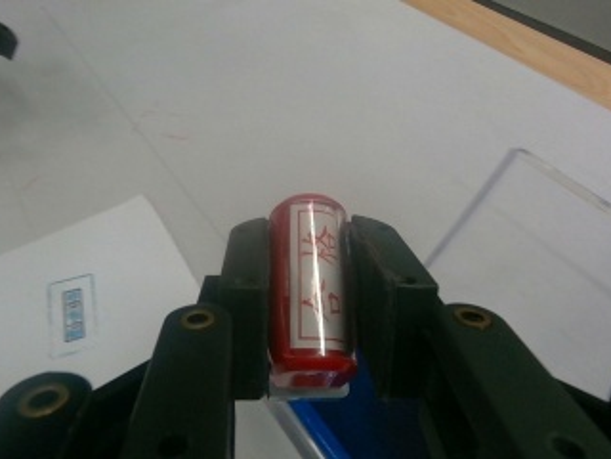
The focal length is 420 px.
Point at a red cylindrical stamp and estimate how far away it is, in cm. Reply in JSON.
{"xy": [310, 305], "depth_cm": 9.0}
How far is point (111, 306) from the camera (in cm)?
21.9
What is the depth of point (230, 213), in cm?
25.7
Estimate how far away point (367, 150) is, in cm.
28.9
